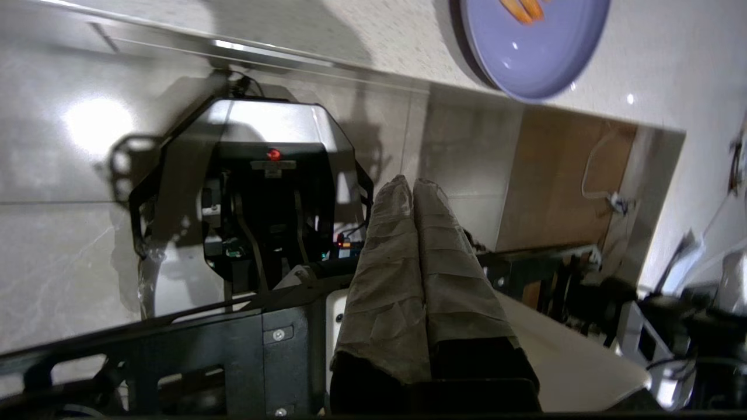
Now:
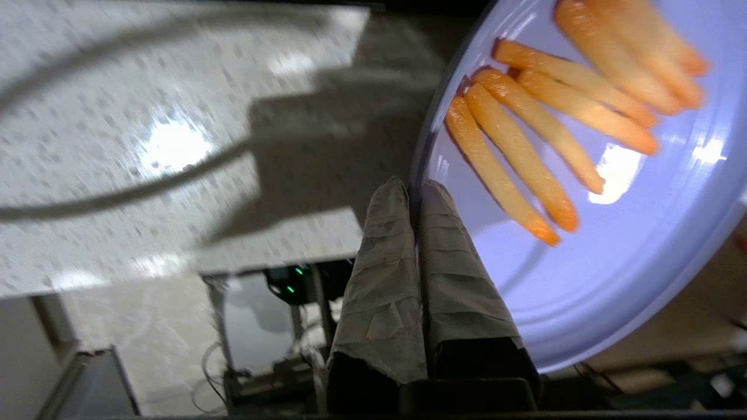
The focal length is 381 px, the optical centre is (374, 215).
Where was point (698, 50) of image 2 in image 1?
[553, 15]
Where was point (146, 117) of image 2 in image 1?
out of view
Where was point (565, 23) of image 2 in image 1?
out of view
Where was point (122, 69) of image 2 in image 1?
out of view
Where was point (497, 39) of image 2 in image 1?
out of view
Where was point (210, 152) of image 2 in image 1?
out of view
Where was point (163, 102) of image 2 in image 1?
out of view
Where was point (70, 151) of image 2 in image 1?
out of view
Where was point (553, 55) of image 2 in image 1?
out of view
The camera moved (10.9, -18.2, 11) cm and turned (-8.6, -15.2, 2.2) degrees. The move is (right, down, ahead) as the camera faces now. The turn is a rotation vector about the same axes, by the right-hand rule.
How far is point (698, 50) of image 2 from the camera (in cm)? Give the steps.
Match in image 1: (553, 15)
Lens distortion: small
With the camera's turn undone = (553, 15) rotated by (8.6, 15.2, -2.2) degrees = (718, -128)
Shift in y = -128 - 50 = -178 px
Pixels from centre = -128 - 215 = -343 px
Depth = (focal length · move down - pixels from centre · move ahead) / shift = (381 · (-18.2) - (-343) · 11) / (-178) = (-6934.2 - (-3773)) / (-178) = -3161.2 / (-178) = 17.8 cm
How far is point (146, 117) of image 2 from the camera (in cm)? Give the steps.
Match in image 1: out of view, so can't triangulate
Depth ≈ 13.2 cm
